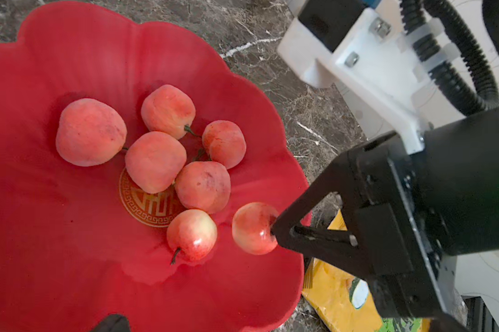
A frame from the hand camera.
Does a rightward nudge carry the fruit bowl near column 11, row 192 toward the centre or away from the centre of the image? Toward the centre.
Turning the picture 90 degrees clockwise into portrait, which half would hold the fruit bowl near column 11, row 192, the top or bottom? Top.
